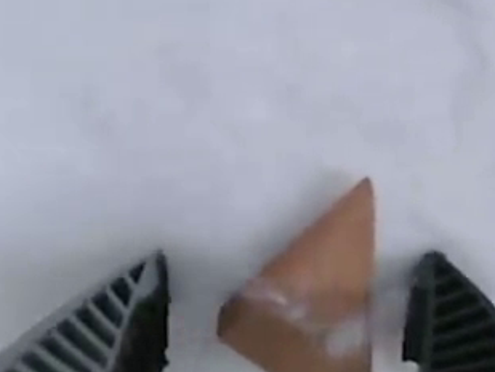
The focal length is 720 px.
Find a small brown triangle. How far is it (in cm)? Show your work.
Position in the image: (314, 310)
Edges: (224, 305), (374, 310)
Size in pixels = sqrt((374 - 224)**2 + (310 - 305)**2) = 150 px
True size ~ 2.5 cm
Distance = focal length * true size / size in pixels = 720 * 2.5 / 150 = 12.0 cm
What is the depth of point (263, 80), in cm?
10.3
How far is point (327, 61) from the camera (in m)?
0.102
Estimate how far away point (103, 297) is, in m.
0.112
